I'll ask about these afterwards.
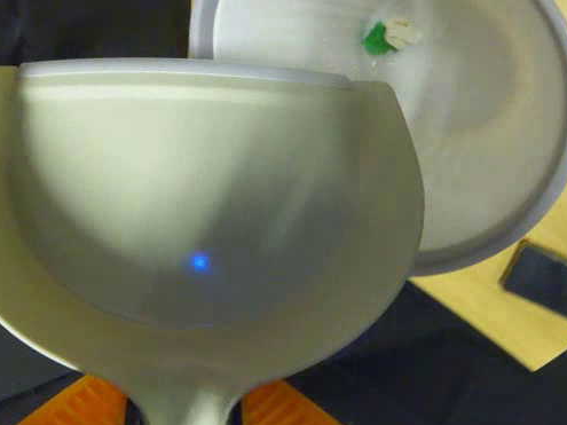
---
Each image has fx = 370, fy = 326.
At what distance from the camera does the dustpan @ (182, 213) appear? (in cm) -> Estimated at 14.1 centimeters.
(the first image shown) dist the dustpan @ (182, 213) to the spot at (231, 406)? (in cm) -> Close to 8.5 centimeters.
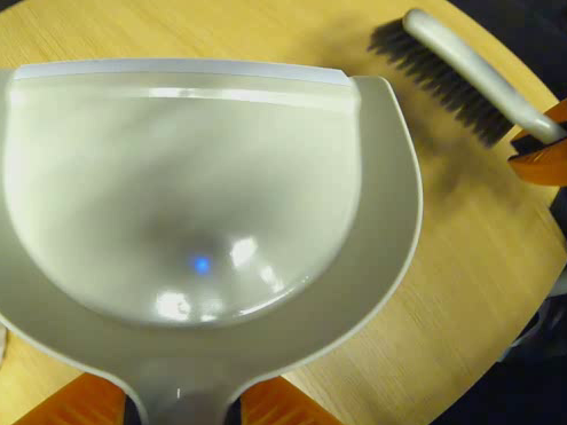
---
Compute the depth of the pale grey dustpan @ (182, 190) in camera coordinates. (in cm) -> Estimated at 14.8 centimeters.
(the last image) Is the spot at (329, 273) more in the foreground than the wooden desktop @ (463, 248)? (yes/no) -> yes
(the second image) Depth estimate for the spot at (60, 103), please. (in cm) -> It's about 13.4 centimeters away.
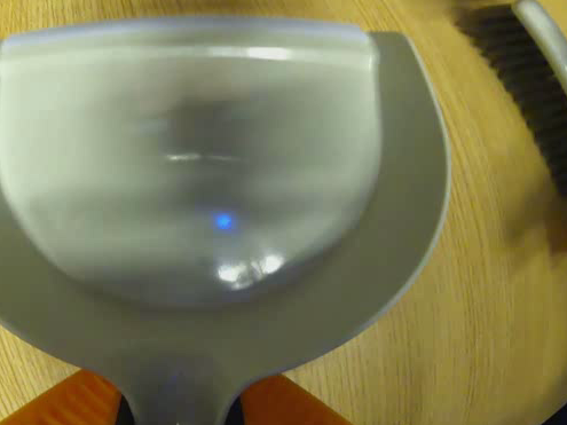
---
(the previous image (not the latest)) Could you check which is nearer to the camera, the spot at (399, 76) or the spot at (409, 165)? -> It looks like the spot at (409, 165) is nearer.
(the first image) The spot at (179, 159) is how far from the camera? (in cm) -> About 13.6 centimeters.
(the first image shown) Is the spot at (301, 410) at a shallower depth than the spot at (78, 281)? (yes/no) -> yes
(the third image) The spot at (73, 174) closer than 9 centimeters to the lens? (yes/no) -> no
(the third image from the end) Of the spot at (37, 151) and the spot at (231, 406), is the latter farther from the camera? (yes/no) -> no
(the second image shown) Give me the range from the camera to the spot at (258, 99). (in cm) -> Roughly 15.9 centimeters.
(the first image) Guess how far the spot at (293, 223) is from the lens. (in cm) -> 15.4 centimeters.
